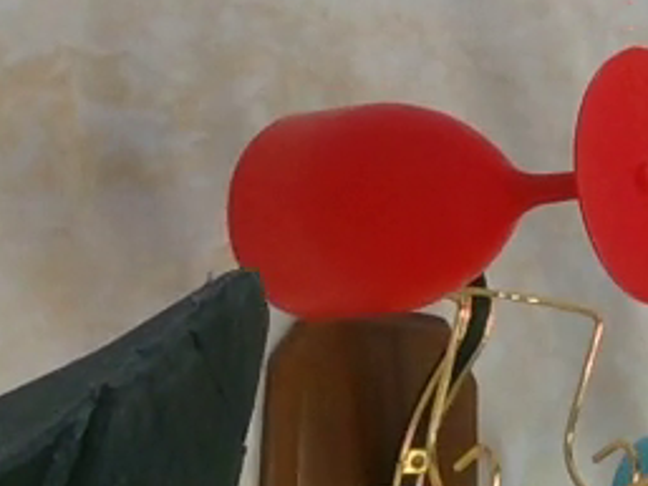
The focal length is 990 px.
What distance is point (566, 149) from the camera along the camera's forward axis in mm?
687

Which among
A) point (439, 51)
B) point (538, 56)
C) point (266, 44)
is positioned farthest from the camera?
point (538, 56)

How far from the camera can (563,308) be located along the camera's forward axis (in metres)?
0.651

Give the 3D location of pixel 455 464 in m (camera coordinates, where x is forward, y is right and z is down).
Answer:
(0.551, 0.074, 0.122)

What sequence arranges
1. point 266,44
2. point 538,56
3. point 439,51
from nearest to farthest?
point 266,44 → point 439,51 → point 538,56

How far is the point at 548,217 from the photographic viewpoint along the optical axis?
66.1cm

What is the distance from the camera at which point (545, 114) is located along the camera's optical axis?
0.680 m

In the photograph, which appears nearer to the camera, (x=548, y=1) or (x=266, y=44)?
(x=266, y=44)

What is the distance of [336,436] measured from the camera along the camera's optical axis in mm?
514

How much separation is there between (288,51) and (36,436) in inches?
18.93

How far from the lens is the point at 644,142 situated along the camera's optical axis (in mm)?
276

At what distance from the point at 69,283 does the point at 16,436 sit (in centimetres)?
38.0

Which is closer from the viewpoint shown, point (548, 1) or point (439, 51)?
point (439, 51)

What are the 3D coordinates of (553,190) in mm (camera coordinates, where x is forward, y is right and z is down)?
(310, 74, -17)

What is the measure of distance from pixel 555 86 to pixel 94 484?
0.641 meters

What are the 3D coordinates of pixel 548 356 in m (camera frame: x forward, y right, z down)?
(0.636, 0.147, 0.074)

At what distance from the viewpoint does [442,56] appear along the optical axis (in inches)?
24.81

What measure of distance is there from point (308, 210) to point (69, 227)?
0.153 meters

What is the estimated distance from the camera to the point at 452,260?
0.334 metres

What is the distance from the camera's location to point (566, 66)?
0.705m

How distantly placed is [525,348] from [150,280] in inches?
9.99

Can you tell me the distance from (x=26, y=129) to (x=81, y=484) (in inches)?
15.53
